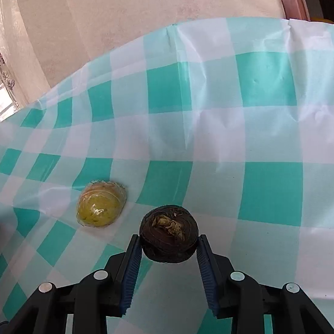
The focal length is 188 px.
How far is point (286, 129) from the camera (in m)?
0.144
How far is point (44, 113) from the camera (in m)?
0.323
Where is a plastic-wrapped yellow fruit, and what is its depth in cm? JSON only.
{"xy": [101, 204], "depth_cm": 19.1}
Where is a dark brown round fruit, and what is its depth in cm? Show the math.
Pixel: (169, 233)
Endpoints: (139, 231), (198, 236)
Apparent size = sqrt((198 - 139)^2 + (236 - 231)^2) = 59 px
Real size: about 3.8 cm
Distance = focal length * real size / apparent size = 188 * 3.8 / 59 = 12.1 cm
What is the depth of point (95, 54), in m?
0.608
